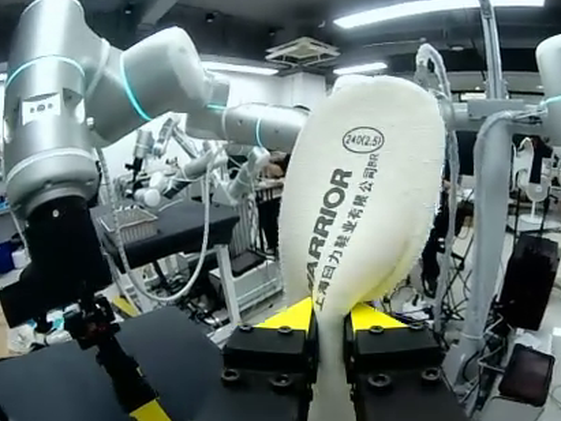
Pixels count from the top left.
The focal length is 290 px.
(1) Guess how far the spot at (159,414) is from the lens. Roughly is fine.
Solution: 15 centimetres.
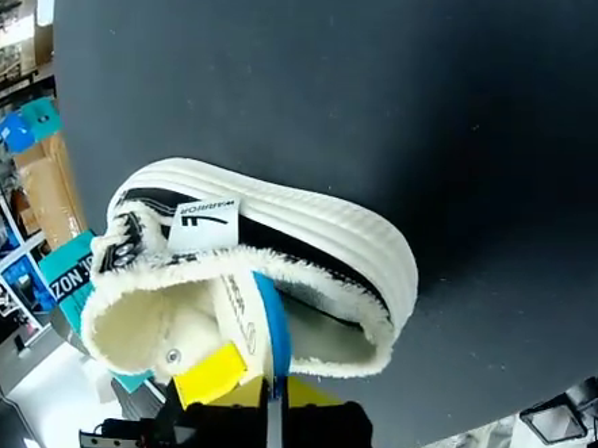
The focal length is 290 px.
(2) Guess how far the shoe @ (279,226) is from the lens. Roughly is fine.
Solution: 12 centimetres.
